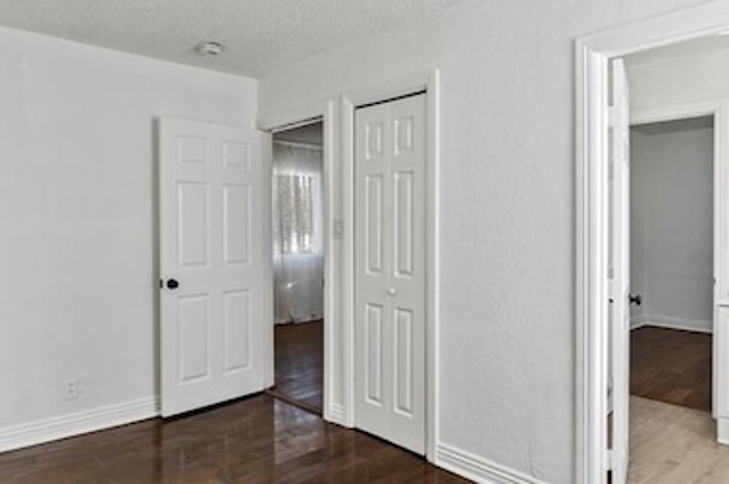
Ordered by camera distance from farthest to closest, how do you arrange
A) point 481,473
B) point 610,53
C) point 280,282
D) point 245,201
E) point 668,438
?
point 280,282 → point 245,201 → point 668,438 → point 481,473 → point 610,53

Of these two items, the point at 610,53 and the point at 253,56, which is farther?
the point at 253,56

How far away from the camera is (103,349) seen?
3.75 m

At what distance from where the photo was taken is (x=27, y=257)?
11.3 ft

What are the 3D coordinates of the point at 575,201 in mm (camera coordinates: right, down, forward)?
(921, -178, 2469)

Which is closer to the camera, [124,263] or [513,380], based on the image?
[513,380]

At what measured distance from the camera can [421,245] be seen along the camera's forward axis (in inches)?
128

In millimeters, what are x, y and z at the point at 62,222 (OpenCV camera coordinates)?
(-1897, -123, 3571)

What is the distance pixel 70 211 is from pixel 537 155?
2.85 m

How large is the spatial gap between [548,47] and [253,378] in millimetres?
3147

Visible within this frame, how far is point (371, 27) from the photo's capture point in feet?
11.0

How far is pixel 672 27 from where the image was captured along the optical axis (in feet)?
7.16

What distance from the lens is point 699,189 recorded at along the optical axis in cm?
676

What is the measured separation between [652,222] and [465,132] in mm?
5331

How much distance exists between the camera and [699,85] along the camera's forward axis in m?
3.92

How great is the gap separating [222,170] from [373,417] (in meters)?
2.04

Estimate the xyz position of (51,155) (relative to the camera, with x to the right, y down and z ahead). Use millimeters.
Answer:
(-1941, -539, 3511)

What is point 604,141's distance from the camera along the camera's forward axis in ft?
7.93

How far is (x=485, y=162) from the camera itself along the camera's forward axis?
9.36 ft

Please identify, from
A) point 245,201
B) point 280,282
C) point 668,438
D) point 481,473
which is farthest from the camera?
point 280,282

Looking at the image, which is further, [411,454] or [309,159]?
[309,159]

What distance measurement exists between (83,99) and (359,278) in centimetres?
211

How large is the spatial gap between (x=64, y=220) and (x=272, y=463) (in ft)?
6.50
